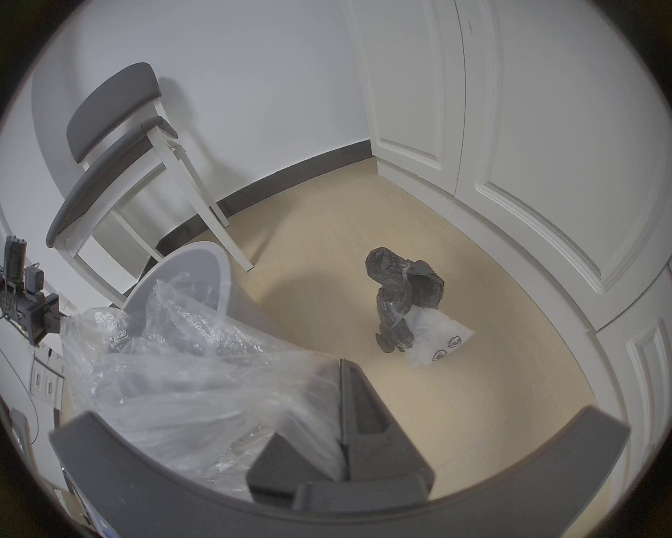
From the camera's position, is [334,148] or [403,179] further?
[334,148]

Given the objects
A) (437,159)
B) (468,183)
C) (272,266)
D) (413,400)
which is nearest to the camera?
(413,400)

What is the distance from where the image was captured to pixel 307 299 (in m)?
0.385

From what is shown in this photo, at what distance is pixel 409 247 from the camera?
40.9cm

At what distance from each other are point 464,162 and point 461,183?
48mm

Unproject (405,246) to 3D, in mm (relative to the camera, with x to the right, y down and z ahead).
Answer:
(169, -59, 416)

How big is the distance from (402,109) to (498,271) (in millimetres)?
457

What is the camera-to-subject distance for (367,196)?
0.591m

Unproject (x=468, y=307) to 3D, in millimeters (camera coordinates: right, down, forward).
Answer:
(252, 69, 290)

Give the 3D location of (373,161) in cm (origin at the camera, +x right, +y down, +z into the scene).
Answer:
(18.5, -53.0, 78.7)

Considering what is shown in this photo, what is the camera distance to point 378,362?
0.274 metres

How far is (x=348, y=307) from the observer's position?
351mm

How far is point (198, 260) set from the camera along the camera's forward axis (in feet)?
0.614

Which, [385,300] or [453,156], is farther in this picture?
[453,156]

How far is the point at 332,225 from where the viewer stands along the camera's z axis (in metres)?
0.528

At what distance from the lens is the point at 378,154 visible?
574 millimetres

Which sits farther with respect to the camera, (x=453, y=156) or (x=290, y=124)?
(x=290, y=124)

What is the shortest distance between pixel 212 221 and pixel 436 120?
549 mm

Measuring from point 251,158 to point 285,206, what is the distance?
0.896ft

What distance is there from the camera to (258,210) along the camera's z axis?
2.362ft

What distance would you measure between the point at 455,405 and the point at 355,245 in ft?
1.289

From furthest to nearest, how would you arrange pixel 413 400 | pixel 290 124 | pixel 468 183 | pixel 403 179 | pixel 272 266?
1. pixel 290 124
2. pixel 403 179
3. pixel 272 266
4. pixel 468 183
5. pixel 413 400
